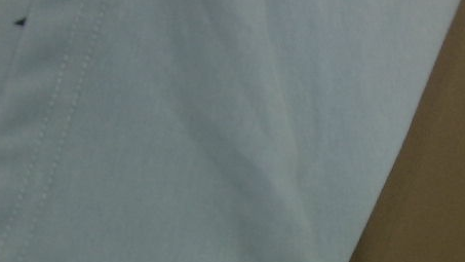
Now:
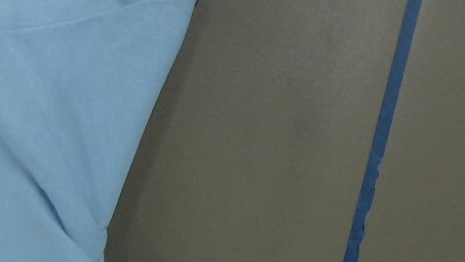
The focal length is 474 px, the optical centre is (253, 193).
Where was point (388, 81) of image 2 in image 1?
out of view
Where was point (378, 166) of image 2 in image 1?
out of view
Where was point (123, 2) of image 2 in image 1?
out of view
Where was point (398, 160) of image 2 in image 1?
out of view
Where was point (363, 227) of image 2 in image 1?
out of view
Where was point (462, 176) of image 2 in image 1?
out of view
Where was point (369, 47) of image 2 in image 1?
out of view
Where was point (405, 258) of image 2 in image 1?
out of view
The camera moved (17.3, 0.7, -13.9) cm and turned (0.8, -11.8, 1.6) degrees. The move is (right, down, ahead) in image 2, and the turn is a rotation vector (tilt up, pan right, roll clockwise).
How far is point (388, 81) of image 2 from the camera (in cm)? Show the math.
In image 1: out of view, so can't triangulate
Estimated depth ≈ 33.0 cm
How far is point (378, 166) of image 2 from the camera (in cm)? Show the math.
In image 1: out of view, so can't triangulate
Estimated depth ≈ 32.7 cm
